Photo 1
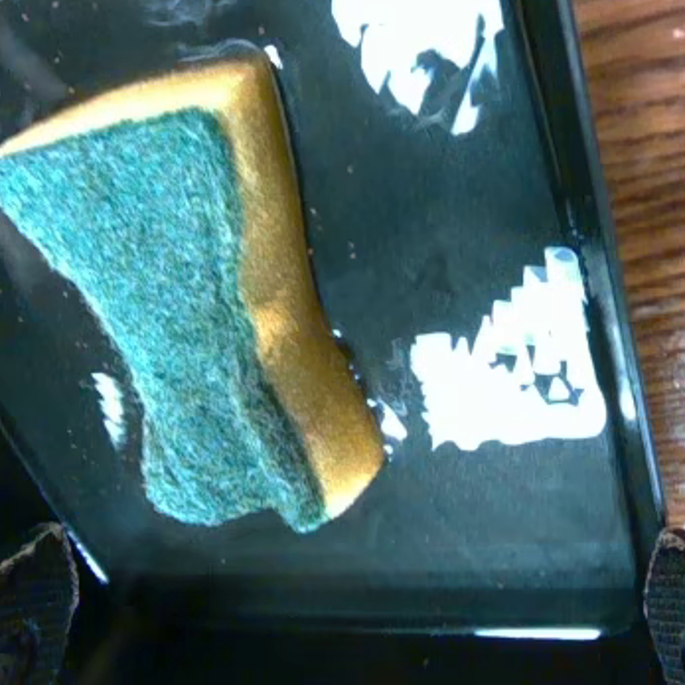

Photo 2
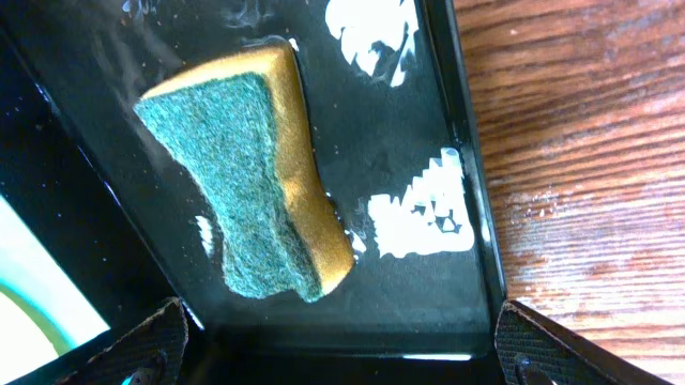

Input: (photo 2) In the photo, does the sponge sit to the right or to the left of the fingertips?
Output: left
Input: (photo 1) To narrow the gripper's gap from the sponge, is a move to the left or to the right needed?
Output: left
